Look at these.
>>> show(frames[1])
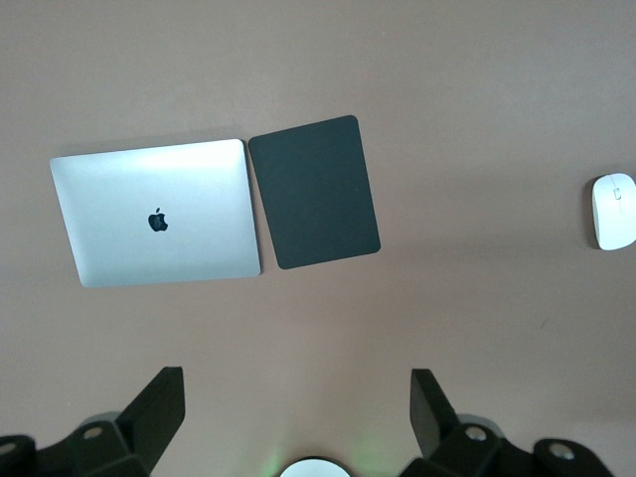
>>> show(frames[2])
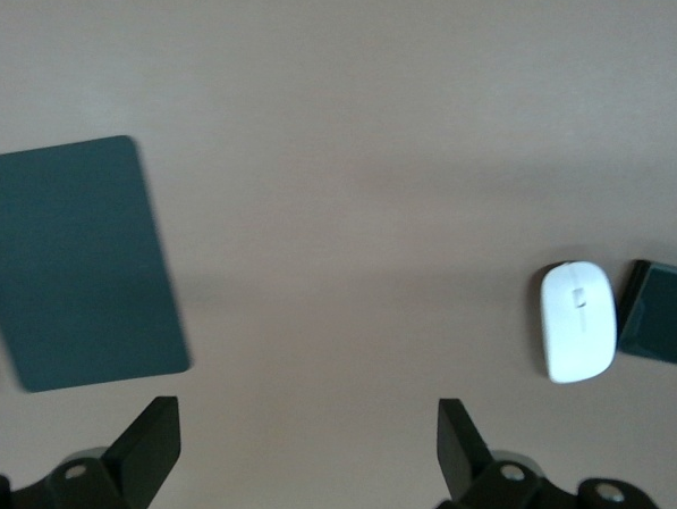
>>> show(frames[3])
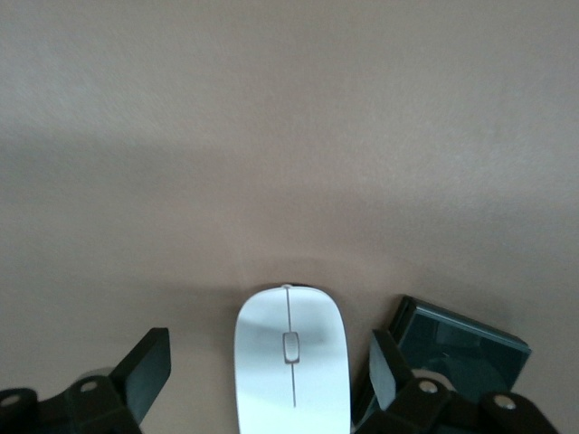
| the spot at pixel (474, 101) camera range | 175mm. |
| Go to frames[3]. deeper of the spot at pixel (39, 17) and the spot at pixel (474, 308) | The spot at pixel (474, 308). |
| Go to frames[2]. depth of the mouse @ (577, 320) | 369mm. |
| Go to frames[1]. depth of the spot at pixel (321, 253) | 604mm. |
